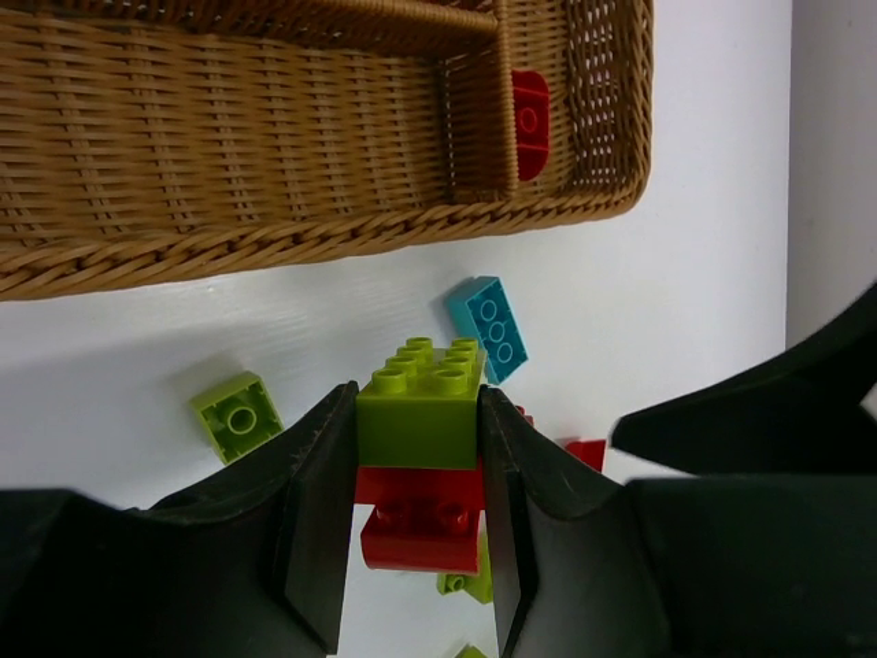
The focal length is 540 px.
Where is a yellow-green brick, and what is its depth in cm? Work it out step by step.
Pixel: (418, 403)
Edges: (356, 400), (476, 404)
Size in pixels = sqrt((476 - 356)^2 + (404 - 400)^2) = 120 px
True size: about 3.0 cm
Depth = focal length * true size / size in pixels = 540 * 3.0 / 120 = 13.5 cm
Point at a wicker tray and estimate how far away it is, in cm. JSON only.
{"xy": [236, 136], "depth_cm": 24.8}
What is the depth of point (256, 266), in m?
0.209
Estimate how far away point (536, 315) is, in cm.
39.3
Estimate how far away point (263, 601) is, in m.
0.066
